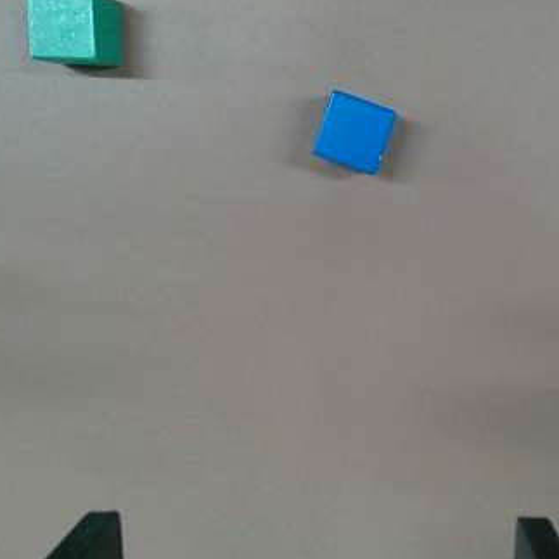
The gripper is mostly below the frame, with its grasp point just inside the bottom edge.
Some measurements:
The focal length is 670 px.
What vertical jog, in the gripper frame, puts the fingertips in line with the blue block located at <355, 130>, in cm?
13.8 centimeters up
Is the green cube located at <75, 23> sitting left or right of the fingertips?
left
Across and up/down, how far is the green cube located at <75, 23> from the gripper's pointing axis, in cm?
19.7 centimeters left, then 21.3 centimeters up
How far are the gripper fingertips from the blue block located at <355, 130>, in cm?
about 37.5 centimeters
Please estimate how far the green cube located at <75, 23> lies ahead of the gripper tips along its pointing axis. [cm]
about 34.1 centimeters
